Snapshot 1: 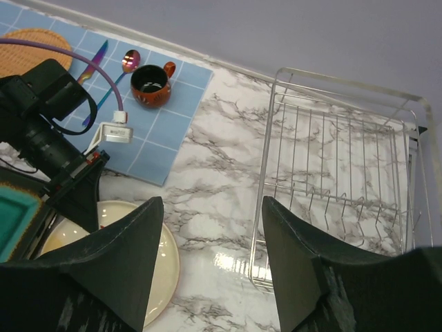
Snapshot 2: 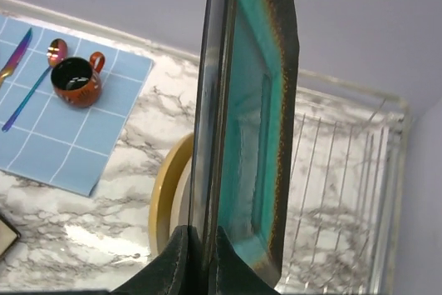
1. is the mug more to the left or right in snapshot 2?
left
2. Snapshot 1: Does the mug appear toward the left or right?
left
